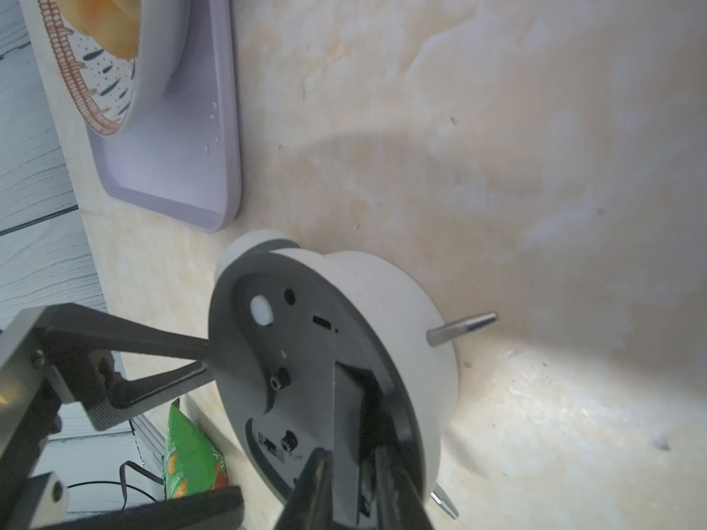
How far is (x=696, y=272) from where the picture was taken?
7.8 cm

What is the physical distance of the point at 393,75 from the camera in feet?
0.392

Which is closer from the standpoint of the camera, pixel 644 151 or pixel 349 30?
pixel 644 151

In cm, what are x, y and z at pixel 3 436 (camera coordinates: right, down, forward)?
(-11.4, 5.2, 9.3)

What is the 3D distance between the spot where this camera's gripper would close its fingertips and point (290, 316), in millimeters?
46

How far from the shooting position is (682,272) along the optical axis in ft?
0.262

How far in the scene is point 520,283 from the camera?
0.105 metres

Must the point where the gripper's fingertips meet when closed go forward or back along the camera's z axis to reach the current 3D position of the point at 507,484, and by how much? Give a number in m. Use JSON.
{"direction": "forward", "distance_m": 0.031}

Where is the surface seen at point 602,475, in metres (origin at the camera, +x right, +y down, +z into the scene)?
(0.087, 0.069, 0.100)

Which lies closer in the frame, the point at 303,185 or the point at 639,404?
the point at 639,404

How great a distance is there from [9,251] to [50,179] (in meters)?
0.118

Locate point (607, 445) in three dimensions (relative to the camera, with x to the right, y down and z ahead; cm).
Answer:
(8.6, 5.7, 9.7)

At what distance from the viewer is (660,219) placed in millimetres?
81

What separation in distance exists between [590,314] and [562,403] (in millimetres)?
33

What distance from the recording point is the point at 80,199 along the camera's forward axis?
0.444 m

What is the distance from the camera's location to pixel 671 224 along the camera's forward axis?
8.0 centimetres

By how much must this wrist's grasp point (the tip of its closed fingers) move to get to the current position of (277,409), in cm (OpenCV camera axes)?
(-3.3, 0.2, 3.3)

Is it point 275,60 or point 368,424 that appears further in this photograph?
point 275,60

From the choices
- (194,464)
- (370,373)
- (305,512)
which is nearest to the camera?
(305,512)

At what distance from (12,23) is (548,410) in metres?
0.709

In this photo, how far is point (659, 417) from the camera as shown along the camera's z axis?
88 mm

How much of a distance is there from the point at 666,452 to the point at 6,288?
28.86 inches

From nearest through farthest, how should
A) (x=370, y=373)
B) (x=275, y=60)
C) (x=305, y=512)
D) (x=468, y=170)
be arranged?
(x=305, y=512) < (x=370, y=373) < (x=468, y=170) < (x=275, y=60)

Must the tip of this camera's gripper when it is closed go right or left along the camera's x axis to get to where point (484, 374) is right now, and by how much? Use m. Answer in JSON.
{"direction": "right", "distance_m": 0.053}

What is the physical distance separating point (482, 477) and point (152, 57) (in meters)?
0.248

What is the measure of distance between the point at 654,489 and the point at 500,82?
0.131m

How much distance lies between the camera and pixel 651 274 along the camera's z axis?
3.29 inches
